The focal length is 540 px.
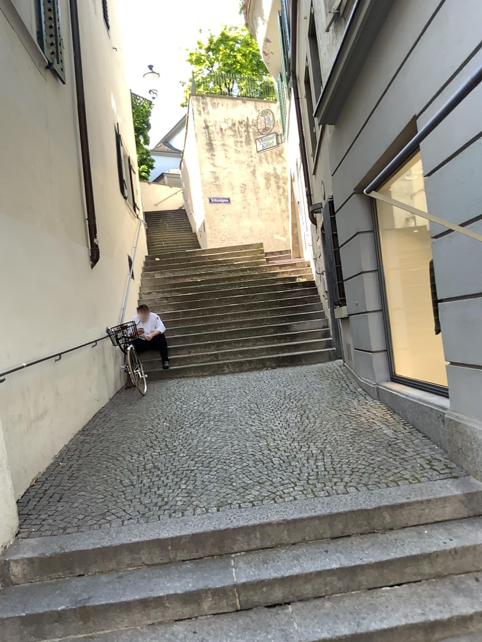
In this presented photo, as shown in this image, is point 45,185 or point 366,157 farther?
point 45,185

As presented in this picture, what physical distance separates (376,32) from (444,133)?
1.52m

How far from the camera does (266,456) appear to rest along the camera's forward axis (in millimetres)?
3990

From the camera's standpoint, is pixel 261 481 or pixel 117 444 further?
pixel 117 444

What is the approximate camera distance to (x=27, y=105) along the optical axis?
4.57m

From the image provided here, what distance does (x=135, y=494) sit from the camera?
11.4ft

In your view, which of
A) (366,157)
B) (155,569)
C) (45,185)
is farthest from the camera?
(45,185)

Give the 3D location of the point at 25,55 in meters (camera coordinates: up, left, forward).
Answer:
(2.26, 1.85, 4.58)

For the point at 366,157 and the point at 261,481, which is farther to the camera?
the point at 366,157

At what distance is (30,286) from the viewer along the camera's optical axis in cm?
436

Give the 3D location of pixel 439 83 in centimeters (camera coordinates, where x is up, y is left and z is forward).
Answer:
(132, -110, 299)

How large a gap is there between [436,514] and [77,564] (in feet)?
6.41

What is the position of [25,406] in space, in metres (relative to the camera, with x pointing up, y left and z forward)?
(-0.63, 1.56, 3.85)

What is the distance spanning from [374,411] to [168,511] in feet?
8.21

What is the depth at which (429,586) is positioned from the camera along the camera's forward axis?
2570 mm

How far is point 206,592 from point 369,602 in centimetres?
77

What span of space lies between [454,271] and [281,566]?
1.94 m

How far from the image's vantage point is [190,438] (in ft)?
15.3

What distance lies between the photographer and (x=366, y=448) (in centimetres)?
391

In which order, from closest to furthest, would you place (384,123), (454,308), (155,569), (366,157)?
(155,569) < (454,308) < (384,123) < (366,157)

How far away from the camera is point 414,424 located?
13.8 feet

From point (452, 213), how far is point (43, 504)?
3.11 metres

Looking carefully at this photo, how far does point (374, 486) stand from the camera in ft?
10.4
